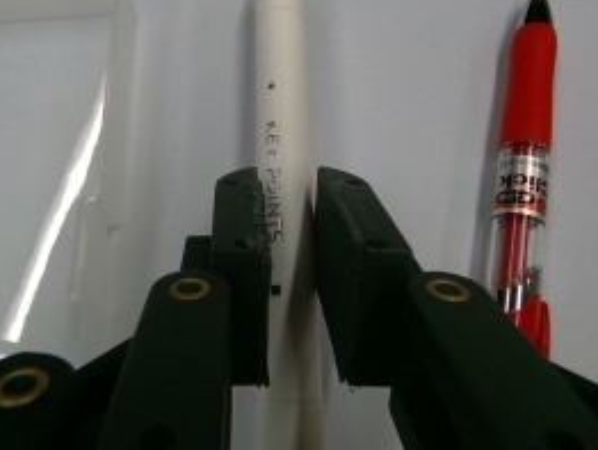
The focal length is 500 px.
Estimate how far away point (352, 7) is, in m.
0.15
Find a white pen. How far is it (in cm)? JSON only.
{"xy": [288, 405], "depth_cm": 8.3}
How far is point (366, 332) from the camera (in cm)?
7.3
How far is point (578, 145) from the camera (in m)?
0.13
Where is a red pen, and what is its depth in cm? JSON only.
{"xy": [521, 190], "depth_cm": 11.5}
